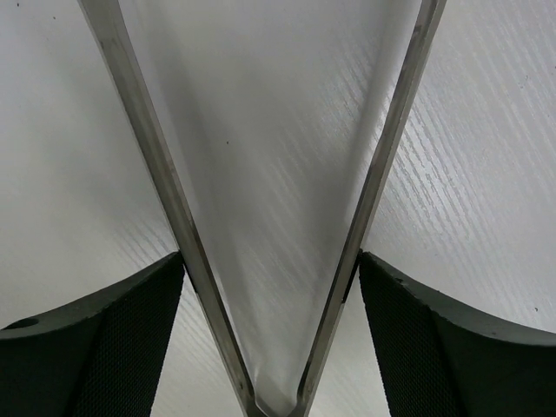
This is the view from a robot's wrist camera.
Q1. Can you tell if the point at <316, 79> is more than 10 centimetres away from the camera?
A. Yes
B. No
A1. A

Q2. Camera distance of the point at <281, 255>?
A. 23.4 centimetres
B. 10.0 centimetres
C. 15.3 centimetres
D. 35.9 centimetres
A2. C

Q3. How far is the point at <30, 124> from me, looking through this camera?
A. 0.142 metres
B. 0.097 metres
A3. A

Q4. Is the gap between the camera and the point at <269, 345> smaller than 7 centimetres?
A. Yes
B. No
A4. B

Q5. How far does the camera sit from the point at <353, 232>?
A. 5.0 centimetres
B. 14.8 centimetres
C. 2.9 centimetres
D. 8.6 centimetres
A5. B

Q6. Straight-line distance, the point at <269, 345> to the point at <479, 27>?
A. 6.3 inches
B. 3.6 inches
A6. A

